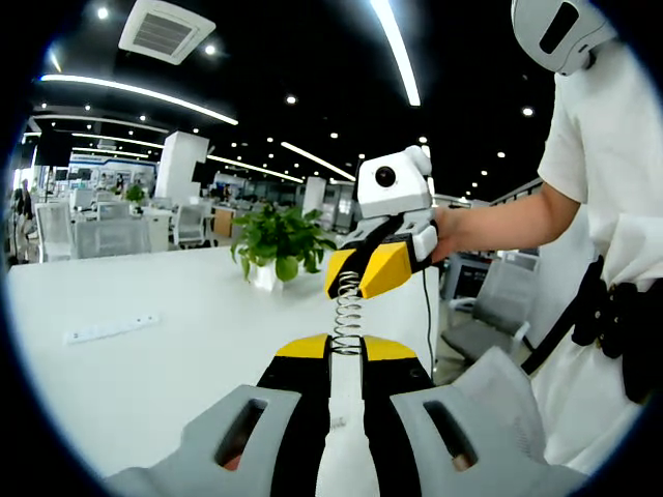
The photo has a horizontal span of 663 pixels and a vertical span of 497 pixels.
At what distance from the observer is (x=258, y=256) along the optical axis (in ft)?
2.221

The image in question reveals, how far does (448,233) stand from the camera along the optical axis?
25.8cm

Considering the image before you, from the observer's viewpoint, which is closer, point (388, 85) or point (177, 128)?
point (388, 85)

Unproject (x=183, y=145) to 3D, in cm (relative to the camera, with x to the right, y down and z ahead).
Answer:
(-395.3, -246.8, 407.1)

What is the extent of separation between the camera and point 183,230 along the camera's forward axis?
2389mm

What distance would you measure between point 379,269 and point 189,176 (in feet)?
19.661

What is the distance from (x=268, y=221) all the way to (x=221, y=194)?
5.678 m

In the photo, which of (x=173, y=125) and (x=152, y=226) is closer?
(x=152, y=226)

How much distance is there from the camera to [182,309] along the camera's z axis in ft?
1.494

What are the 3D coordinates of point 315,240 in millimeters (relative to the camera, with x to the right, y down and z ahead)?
(-85, -10, 728)

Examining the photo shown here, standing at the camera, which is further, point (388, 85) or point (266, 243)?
point (388, 85)

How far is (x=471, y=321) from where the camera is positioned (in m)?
1.430

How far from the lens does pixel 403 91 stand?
94.39 inches

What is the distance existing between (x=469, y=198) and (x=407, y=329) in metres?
6.228

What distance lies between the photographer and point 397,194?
0.216 metres

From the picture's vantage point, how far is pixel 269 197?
218.30 inches

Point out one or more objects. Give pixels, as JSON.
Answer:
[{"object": "white shirt", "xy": [610, 208]}, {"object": "spring", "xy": [348, 312]}]

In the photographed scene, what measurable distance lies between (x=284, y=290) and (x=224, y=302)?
24.2 cm
